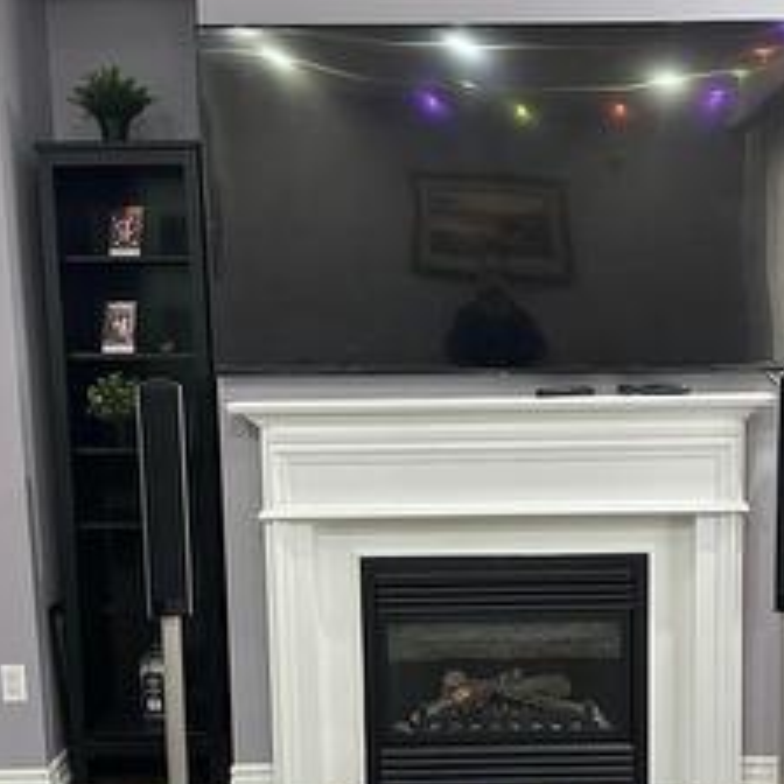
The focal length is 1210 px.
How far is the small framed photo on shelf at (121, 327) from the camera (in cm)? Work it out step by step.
Endpoints: (120, 300), (118, 355)
Real size ≈ 17.6 cm
Apparent size = √((120 − 118)² + (355 − 300)²) = 55 px
Depth = focal length × real size ÷ apparent size = 1210 × 17.6 ÷ 55 = 387.2 cm
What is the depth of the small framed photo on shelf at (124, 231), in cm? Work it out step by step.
Endpoints: (127, 205), (127, 257)
Real size ≈ 16.7 cm
Apparent size = 257 − 205 = 52 px
Depth = focal length × real size ÷ apparent size = 1210 × 16.7 ÷ 52 = 388.6 cm
